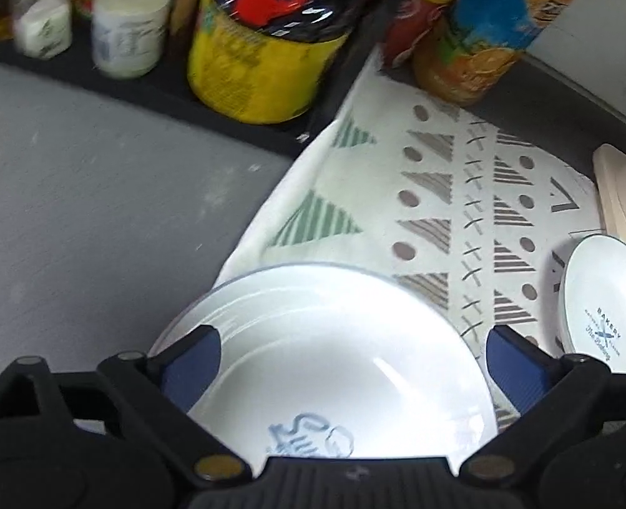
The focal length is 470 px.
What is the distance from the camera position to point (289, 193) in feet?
0.90

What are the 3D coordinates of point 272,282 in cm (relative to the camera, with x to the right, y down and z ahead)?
(-2.2, 1.6, 25.6)

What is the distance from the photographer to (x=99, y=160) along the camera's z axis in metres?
0.28

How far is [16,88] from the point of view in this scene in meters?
0.28

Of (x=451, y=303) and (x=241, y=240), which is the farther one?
(x=451, y=303)

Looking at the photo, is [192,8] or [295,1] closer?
[295,1]

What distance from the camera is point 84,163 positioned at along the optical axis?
0.914ft

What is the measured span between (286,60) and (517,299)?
0.821 ft

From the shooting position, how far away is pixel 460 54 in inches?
14.02

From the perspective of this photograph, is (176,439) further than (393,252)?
No

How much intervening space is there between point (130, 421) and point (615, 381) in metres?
0.10

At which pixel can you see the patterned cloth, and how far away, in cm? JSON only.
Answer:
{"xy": [440, 191], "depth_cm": 35.9}

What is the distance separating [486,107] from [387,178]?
0.16 meters

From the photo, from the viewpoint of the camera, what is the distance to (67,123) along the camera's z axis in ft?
0.93

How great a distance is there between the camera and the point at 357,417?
0.26m

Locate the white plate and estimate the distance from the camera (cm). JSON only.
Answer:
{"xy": [336, 353], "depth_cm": 26.6}

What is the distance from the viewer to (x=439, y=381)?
0.27m

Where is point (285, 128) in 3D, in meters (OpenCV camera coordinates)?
(-0.019, -0.085, 0.308)
